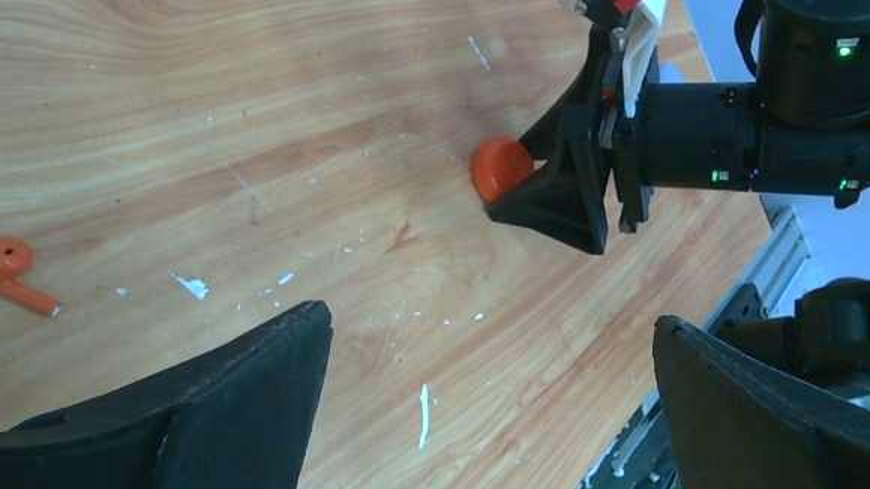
- Along the gripper's pointing direction, how far is the fingertip plane from the orange earbud located at 15,251? Use inches. Number only.
= 1.9
- gripper has to go left to reach the orange earbud located at 15,251?
= yep
